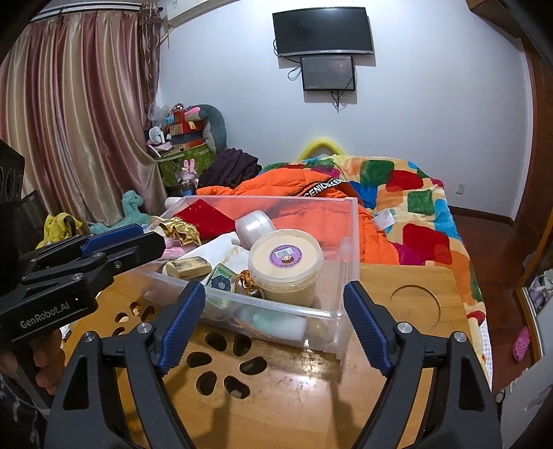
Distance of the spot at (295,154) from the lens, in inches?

66.3 inches

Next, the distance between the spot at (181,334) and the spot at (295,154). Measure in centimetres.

175.3 centimetres

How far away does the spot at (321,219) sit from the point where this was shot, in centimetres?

25.7 centimetres

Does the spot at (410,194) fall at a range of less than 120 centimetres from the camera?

yep

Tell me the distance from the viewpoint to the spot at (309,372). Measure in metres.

0.151 metres

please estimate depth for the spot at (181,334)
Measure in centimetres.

7.5 centimetres

